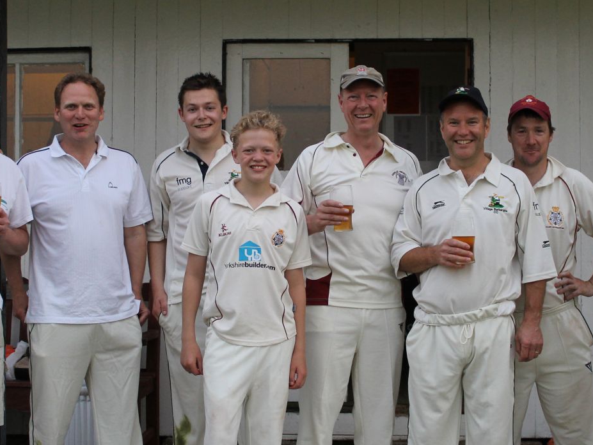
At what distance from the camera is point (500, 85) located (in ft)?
17.7

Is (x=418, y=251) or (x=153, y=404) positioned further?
(x=153, y=404)

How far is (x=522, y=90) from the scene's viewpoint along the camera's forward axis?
5418 millimetres

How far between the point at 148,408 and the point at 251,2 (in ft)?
8.50

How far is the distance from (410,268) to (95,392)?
4.90ft

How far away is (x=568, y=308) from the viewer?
12.6 feet

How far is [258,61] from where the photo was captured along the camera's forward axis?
555cm

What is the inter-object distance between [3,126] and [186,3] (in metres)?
1.76

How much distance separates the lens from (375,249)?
374cm

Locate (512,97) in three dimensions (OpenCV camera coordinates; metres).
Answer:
(1.34, -0.77, 5.40)

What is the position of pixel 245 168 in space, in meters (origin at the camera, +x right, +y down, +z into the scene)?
(-0.21, -0.22, 3.51)

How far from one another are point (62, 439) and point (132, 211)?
1.04 meters

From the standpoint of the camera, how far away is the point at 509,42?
5.41 meters

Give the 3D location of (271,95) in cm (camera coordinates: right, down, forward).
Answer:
(-16, -81, 556)

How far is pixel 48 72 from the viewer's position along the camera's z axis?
563cm

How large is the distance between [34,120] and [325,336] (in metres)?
2.88

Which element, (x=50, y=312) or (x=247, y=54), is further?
(x=247, y=54)

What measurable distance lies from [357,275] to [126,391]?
1.15m

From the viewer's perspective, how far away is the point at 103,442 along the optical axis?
152 inches

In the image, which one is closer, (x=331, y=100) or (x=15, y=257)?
(x=15, y=257)

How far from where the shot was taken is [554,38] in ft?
17.7
